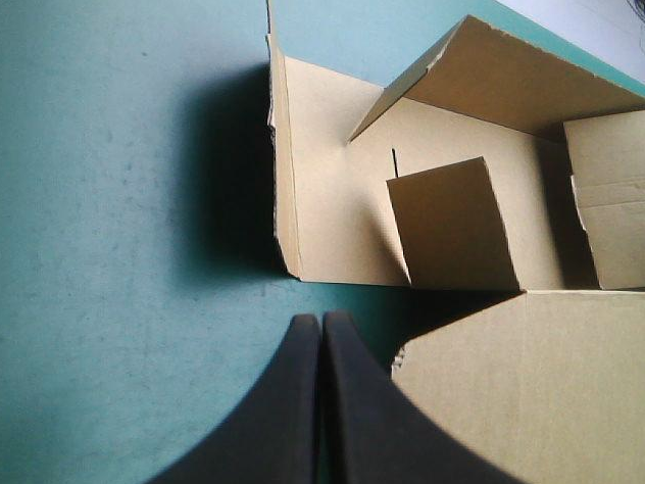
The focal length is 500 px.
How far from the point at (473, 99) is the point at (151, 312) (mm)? 336
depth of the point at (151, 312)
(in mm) 295
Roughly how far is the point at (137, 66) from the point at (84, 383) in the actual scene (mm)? 202
